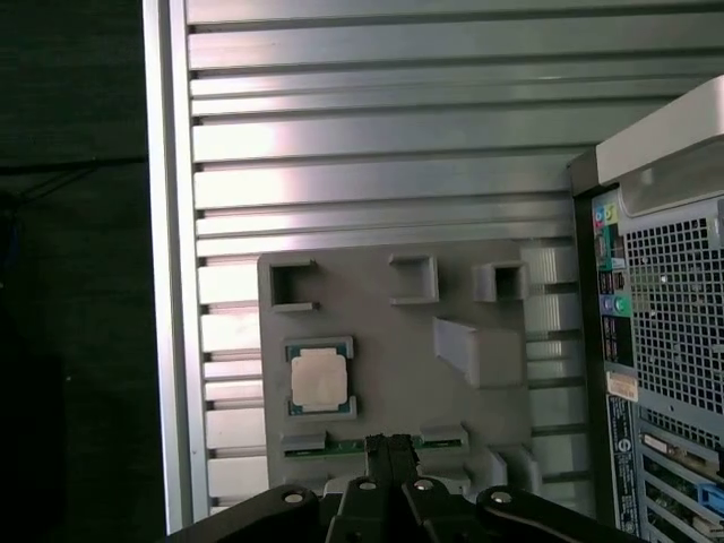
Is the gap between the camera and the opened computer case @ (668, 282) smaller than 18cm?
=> no
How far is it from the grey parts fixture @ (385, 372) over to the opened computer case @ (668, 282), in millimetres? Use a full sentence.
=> The Euclidean distance from the grey parts fixture @ (385, 372) to the opened computer case @ (668, 282) measures 209mm.
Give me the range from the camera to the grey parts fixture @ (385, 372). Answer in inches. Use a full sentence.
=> Measured from the camera, the grey parts fixture @ (385, 372) is 14.5in away.
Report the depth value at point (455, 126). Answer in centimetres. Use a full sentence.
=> The z-distance from the camera to point (455, 126) is 38.2cm.
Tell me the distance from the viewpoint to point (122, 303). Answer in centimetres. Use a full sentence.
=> Point (122, 303) has a depth from the camera of 121.3cm.
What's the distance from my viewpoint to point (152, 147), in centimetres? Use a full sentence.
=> In this image, the depth of point (152, 147) is roughly 37.5cm.
